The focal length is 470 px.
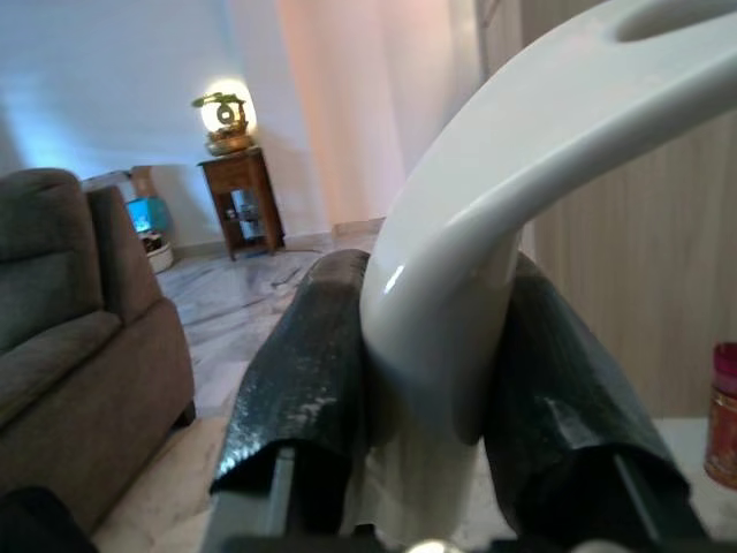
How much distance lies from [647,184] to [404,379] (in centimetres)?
112.0

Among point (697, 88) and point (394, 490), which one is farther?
point (394, 490)

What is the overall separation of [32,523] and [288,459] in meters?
1.135

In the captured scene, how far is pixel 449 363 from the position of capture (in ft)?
0.203

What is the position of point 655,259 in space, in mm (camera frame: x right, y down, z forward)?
(650, -22, 1054)

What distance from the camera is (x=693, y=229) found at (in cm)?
101.3

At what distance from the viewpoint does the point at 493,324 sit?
61mm

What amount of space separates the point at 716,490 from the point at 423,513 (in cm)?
125.9

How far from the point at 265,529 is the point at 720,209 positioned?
120.0 cm

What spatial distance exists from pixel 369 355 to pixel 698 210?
3.856ft

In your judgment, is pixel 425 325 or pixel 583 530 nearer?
pixel 425 325

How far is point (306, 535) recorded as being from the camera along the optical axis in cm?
7.8

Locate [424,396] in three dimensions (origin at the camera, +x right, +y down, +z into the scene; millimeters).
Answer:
(8, 18, 65)

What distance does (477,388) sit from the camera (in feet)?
0.218

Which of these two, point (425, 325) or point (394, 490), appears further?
point (394, 490)

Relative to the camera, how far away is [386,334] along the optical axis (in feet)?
0.201

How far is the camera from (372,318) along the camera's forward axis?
63mm

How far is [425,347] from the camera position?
60 millimetres

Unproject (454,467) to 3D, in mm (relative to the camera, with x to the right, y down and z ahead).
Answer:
(14, 33, 78)

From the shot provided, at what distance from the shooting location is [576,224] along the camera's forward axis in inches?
41.57
